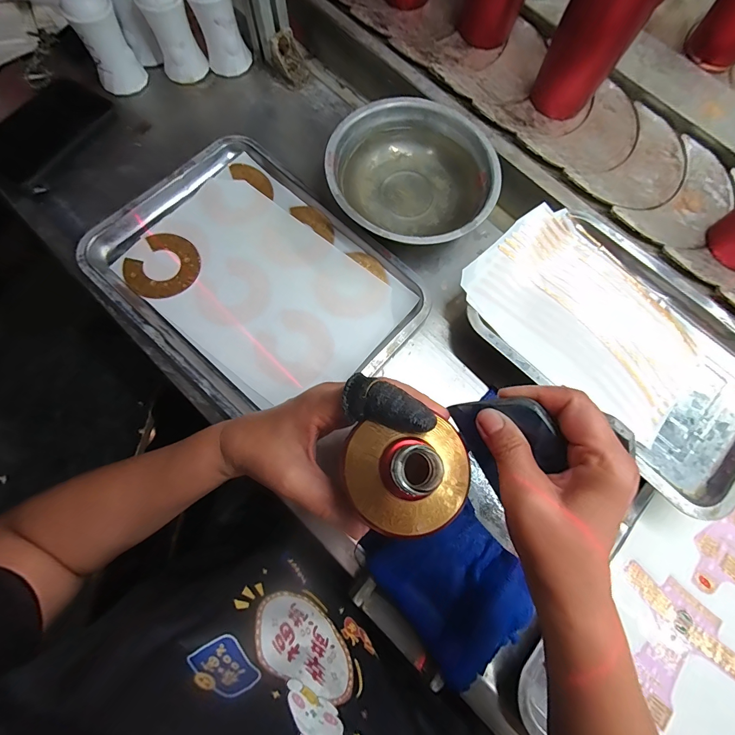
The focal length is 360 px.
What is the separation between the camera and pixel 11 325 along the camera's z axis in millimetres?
1248

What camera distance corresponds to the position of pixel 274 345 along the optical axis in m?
0.403

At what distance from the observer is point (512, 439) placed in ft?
0.698

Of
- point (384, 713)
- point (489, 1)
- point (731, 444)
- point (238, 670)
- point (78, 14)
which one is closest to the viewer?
point (238, 670)

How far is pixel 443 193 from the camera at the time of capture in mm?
467

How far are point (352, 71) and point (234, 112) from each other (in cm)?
23.6

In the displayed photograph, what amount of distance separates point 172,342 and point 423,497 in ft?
1.031

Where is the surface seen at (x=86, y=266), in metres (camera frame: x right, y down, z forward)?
(-0.309, -0.110, 0.395)

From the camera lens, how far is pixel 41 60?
0.490 m

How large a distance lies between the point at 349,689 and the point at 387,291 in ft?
1.194

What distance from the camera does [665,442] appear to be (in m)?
0.354

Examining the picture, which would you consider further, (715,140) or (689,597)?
(715,140)

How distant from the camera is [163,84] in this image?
0.506 metres

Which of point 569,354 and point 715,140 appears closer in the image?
point 569,354

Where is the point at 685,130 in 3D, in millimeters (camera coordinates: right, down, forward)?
(435, -325, 492)

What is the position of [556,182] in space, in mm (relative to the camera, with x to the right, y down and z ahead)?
(234, -229, 445)

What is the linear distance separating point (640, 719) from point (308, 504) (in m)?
0.219

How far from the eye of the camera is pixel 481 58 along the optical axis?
0.513 m

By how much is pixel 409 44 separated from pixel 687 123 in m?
0.397

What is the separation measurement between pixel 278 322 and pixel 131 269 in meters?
0.183

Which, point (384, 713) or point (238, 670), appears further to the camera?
point (384, 713)

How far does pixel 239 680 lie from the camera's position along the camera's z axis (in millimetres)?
210

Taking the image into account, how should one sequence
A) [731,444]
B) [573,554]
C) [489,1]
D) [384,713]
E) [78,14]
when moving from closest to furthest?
1. [573,554]
2. [384,713]
3. [731,444]
4. [78,14]
5. [489,1]
